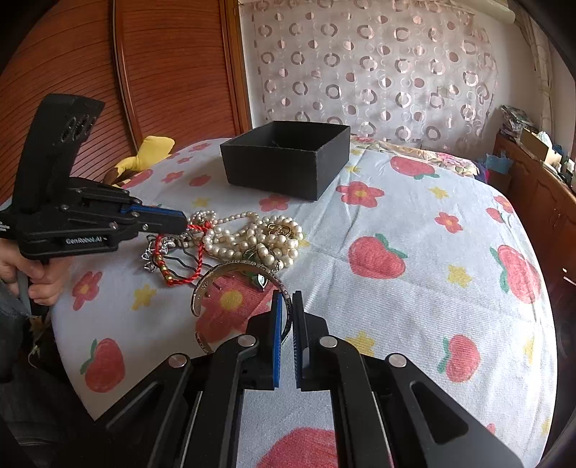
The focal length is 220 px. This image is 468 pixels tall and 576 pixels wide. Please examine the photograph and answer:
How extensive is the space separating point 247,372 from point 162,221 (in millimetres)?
140

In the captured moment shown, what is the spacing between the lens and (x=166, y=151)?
65.3cm

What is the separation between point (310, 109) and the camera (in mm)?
1866

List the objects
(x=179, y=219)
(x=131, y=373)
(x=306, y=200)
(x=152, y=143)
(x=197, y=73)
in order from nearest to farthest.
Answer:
(x=131, y=373) < (x=179, y=219) < (x=306, y=200) < (x=152, y=143) < (x=197, y=73)

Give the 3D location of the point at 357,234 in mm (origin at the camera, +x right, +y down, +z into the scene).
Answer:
(62, -8, 191)

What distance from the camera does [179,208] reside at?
0.251 meters

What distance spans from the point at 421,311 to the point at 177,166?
438 mm

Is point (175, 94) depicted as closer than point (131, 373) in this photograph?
No

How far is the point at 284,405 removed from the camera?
96mm

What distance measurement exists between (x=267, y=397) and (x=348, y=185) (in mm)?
235

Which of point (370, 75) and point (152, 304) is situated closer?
point (152, 304)

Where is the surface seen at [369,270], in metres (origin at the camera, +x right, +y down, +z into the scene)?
(0.063, 0.021, 0.160)

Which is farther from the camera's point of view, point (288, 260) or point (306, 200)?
point (306, 200)

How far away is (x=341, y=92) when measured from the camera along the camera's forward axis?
64.06 inches

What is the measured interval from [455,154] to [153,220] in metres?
2.217

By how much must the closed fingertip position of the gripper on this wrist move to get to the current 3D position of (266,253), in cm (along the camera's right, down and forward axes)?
(-1.6, -2.8, 3.8)

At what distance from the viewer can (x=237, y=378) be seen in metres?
0.061

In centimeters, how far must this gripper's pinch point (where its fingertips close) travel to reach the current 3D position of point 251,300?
3.3

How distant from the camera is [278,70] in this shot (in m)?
1.688

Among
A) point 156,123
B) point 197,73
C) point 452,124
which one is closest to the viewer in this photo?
point 156,123

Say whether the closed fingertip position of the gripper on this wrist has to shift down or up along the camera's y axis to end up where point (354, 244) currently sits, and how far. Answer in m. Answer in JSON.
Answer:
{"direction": "up", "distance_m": 0.035}

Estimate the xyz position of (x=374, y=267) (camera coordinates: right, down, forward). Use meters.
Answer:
(0.068, 0.019, 0.162)

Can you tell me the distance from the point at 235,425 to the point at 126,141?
103.6cm

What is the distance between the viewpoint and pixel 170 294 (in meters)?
0.157

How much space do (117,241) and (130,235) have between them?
1.5 centimetres

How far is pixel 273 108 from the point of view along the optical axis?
6.550 ft

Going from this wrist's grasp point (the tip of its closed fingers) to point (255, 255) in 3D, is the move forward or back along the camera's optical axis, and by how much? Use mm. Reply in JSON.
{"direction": "forward", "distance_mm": 40}
